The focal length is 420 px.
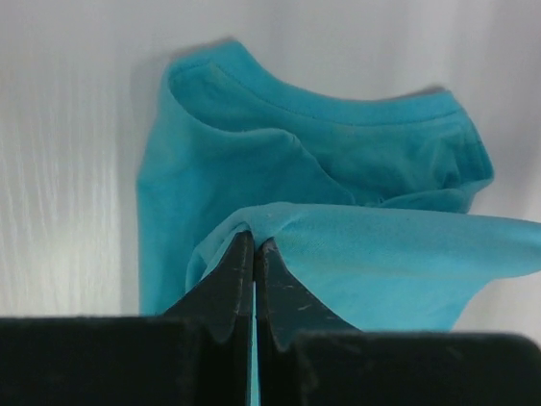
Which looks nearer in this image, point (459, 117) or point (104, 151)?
point (104, 151)

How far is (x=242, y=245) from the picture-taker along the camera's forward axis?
0.13 m

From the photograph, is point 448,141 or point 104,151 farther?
point 448,141

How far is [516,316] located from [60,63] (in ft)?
1.47

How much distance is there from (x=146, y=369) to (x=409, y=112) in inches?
10.77

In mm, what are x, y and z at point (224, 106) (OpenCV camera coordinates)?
(-25, -51, 218)

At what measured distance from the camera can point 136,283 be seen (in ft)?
0.75

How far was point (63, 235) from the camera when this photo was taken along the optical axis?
0.20 metres

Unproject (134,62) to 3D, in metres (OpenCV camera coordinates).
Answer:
(-0.065, -0.067, 0.193)

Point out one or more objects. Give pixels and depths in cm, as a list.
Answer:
- collar [320,106]: 24.5 cm

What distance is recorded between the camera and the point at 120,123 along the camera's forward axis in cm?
19.9

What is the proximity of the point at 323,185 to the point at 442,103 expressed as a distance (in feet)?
0.34

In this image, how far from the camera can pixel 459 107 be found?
293 millimetres

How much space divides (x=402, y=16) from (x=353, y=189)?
0.358 ft

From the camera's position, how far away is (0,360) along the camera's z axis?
3.2 centimetres

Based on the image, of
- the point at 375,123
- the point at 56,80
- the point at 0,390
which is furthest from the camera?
the point at 375,123

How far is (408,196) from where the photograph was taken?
288 millimetres

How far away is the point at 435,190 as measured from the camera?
0.30 m
